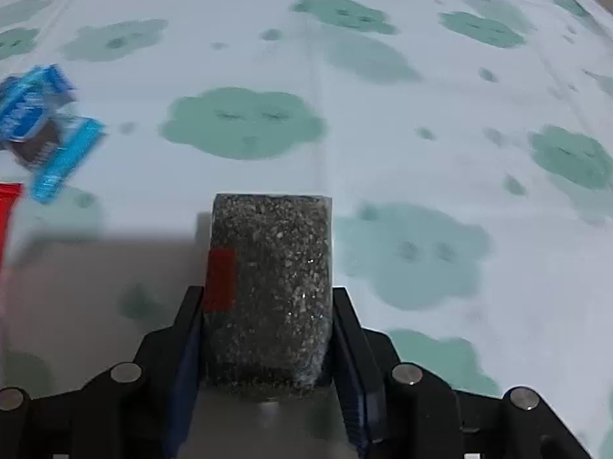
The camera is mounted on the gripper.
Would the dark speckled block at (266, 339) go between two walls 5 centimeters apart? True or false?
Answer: true
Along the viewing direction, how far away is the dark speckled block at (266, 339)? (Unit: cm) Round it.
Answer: 10 centimeters
